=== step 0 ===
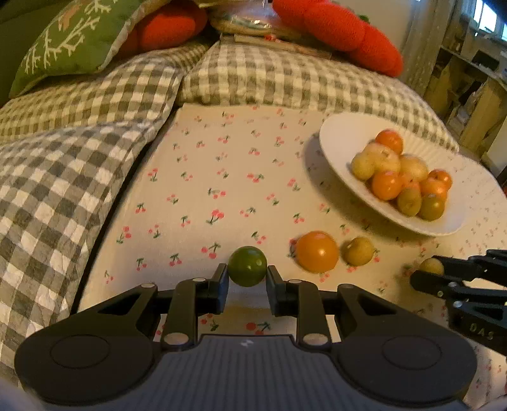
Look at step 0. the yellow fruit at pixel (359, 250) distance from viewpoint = 181mm
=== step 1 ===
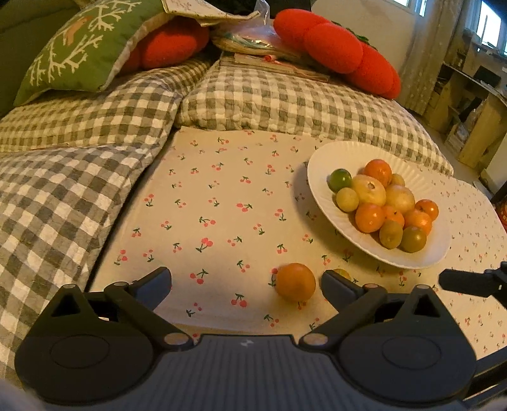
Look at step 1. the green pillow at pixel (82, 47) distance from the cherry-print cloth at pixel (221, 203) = 363mm
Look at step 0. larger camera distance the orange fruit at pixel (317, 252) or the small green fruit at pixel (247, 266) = The orange fruit
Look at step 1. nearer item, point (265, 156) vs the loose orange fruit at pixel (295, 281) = The loose orange fruit at pixel (295, 281)
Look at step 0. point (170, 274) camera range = 179mm
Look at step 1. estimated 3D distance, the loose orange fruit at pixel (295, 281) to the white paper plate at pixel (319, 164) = 153mm
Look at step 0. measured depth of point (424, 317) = 160mm
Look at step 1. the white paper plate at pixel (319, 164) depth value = 274mm
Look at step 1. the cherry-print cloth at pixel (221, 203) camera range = 270mm
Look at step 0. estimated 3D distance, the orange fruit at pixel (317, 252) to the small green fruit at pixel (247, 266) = 61mm
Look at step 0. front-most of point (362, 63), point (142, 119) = Point (142, 119)
